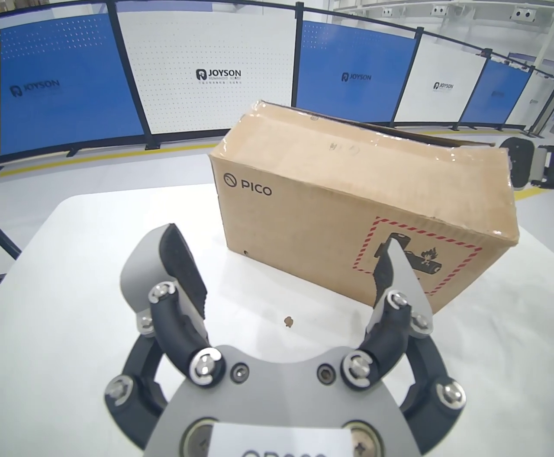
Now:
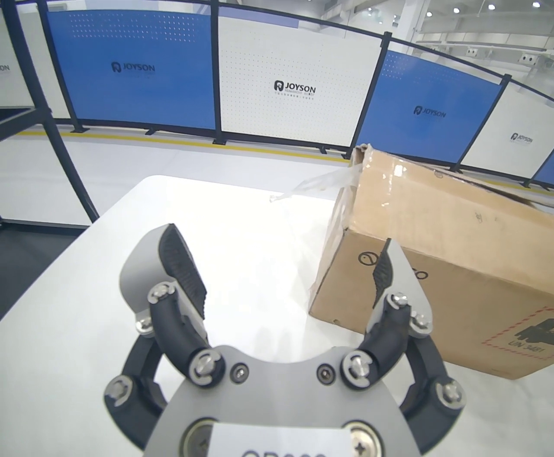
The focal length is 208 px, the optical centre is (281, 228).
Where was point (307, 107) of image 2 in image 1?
[237, 92]
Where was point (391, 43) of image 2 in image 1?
[307, 13]
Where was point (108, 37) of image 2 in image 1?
out of view
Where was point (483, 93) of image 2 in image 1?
[401, 49]
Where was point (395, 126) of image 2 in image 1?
[328, 96]
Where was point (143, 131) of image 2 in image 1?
[63, 153]
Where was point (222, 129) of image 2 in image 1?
[152, 132]
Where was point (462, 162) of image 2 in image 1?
[395, 119]
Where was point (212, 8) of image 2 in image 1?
[108, 5]
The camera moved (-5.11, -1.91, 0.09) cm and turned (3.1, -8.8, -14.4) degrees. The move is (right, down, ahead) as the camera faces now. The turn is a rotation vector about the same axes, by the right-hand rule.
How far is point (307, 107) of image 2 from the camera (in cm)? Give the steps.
Match in image 1: (237, 92)
Lens distortion: small
Corrected for the turn = (237, 92) rotated by (-3.1, 8.8, 14.4) degrees = (302, 106)
Disparity in x = 302 - 307 = -5 px, too small to triangulate
Estimated depth ≈ 209.8 cm
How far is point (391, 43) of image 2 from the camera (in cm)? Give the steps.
Match in image 1: (307, 13)
Lens distortion: too large to triangulate
Estimated depth ≈ 177.3 cm
